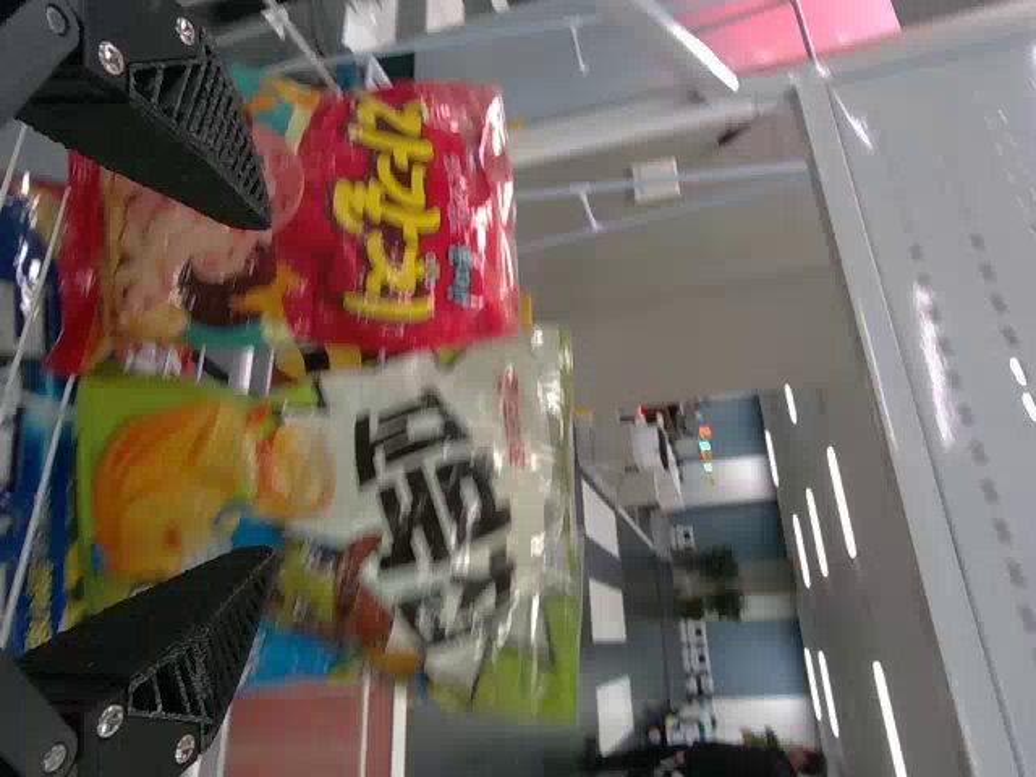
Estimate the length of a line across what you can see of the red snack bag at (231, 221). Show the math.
Real size ≈ 21.7 cm
Edges: (67, 232), (511, 205)
Size in pixels = sqrt((511 - 67)^2 + (232 - 205)^2) = 445 px
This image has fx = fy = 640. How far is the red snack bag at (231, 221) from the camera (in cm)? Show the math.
Depth = focal length * real size / size in pixels = 640 * 21.7 / 445 = 31.2 cm
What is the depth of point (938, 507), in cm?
25.2
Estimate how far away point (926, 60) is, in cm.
32.3
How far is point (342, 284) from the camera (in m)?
0.304
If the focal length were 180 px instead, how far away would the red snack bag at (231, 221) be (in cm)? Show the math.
Depth = focal length * real size / size in pixels = 180 * 21.7 / 445 = 8.8 cm
